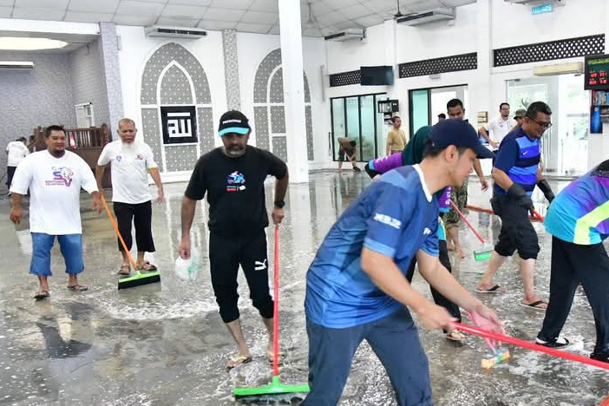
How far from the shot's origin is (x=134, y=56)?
18.5 metres

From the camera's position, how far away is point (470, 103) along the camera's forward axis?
16.3 meters

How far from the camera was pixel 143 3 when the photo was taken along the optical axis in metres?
17.3

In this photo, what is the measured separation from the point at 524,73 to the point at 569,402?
42.1 feet

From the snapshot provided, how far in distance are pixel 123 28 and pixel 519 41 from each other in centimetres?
1015

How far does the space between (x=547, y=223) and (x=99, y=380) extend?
283cm

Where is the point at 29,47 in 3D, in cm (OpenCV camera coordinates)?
(-762, -432, 1971)

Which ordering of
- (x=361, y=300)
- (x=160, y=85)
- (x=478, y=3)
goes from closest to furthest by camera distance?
(x=361, y=300)
(x=478, y=3)
(x=160, y=85)

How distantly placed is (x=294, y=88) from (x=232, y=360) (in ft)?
43.9

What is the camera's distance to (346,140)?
1966cm

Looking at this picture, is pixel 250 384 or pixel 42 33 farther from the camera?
pixel 42 33

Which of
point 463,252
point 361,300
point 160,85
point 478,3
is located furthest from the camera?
point 160,85

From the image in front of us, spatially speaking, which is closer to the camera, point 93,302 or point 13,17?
point 93,302

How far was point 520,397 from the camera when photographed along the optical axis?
3346mm

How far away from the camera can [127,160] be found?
22.1ft

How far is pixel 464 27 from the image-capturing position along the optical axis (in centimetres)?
1632

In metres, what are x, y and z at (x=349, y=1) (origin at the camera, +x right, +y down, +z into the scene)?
(1.22, -5.38, 18.10)

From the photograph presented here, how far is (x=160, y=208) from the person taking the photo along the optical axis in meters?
13.1

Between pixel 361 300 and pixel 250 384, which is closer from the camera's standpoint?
pixel 361 300

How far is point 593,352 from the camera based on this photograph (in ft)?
12.1

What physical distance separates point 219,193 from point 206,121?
16.0 metres

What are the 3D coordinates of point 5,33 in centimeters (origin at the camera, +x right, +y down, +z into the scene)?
(-721, -409, 1720)

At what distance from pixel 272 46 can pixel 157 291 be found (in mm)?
15170
